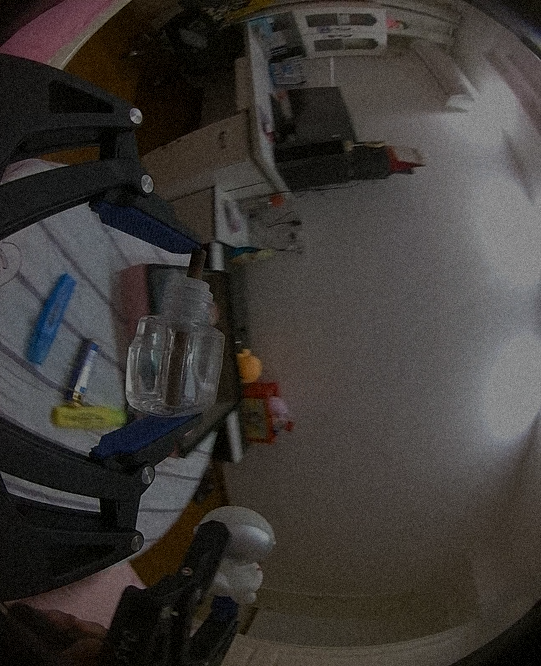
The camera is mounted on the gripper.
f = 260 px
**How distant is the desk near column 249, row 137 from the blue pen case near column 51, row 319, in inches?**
43.2 inches

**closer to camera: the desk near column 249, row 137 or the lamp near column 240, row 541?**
The lamp

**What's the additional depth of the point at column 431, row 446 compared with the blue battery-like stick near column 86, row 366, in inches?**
42.3 inches

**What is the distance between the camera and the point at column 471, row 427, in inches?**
47.7 inches

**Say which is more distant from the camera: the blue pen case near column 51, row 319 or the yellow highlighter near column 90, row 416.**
The yellow highlighter

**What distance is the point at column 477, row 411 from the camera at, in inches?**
47.0 inches

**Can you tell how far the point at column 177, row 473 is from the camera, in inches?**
14.9 inches

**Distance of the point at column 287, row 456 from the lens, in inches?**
63.1 inches

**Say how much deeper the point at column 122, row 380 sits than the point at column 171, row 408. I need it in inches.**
8.1 inches

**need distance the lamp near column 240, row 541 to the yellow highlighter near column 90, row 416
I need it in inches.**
9.0 inches

